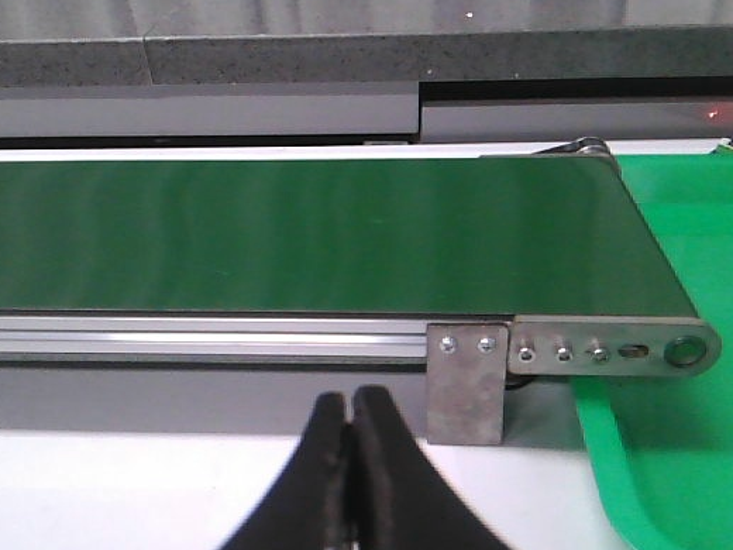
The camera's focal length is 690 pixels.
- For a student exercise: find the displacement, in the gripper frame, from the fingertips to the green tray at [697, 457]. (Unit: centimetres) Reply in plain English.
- Move 14.6 centimeters to the right, 11.6 centimeters down and 15.3 centimeters forward.
